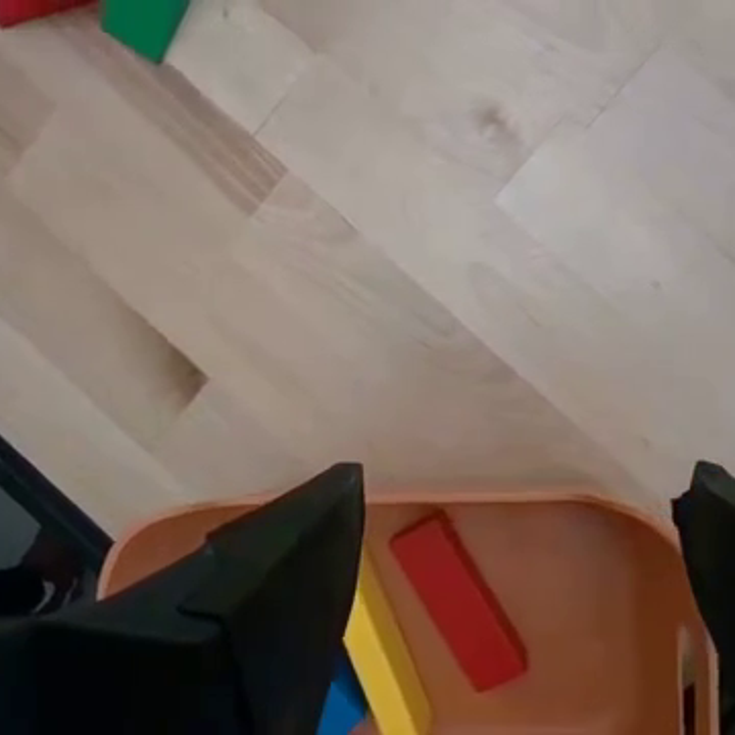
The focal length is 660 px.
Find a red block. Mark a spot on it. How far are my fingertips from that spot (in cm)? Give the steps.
Where the fingertips would meet: pixel (529, 484), depth: about 10.9 cm
Red block: pixel (458, 599), depth: about 27.9 cm
Forward = object depth - fingertip depth = 27.9 - 10.9 = 17.0 cm
Right of the fingertips: about -1.3 cm
Down from the fingertips: about 7.7 cm
Distance = sqrt(forward^2 + right^2 + down^2) = sqrt(17.0^2 + (-1.3)^2 + 7.7^2) = 18.7 cm
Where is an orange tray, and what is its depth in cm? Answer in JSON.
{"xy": [625, 535], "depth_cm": 28.2}
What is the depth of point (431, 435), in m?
0.291
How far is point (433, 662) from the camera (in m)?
0.296
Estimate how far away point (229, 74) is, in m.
0.285
